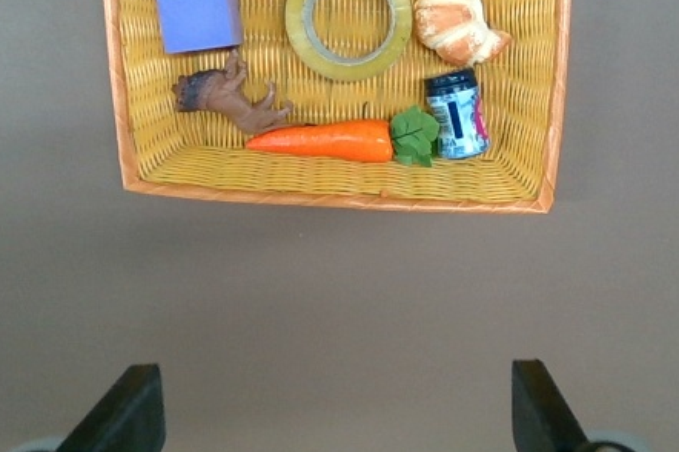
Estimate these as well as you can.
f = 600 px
**If the blue-purple foam block at pixel <195, 5> tows the orange carrot behind it, which way is the pair heading in the image, right or left?
A: left B: right**
A

**Asked to hand over the left-hand one of the two as seen in the picture, which would you give, the orange carrot or the blue-purple foam block at pixel <195, 5>?
A: the orange carrot B: the blue-purple foam block**
B

**Swiping the brown toy animal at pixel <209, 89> toward the gripper: left or right, from the camera's view?
A: right B: left**
A

